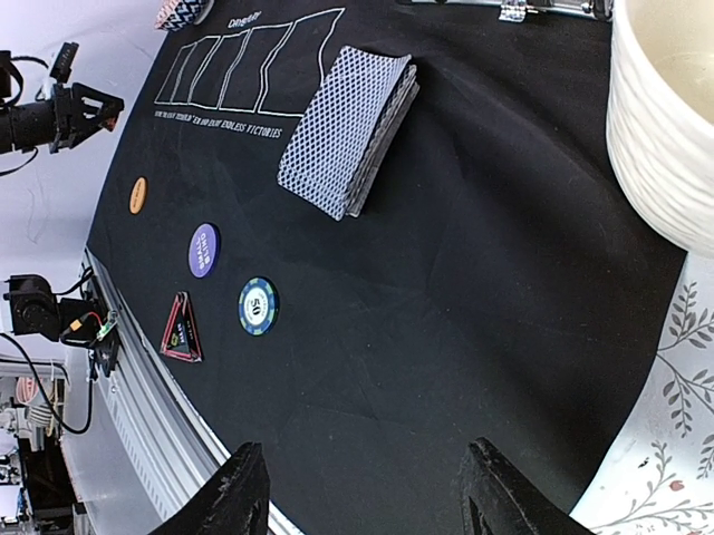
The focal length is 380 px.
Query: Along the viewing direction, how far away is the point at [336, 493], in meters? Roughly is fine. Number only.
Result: 0.20
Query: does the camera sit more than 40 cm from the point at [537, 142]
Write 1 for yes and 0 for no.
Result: 0
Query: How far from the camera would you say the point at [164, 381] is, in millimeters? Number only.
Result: 336
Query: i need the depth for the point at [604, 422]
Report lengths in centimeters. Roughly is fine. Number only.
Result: 12
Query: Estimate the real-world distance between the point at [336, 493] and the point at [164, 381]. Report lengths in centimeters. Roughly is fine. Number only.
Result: 23
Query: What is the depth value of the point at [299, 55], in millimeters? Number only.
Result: 271
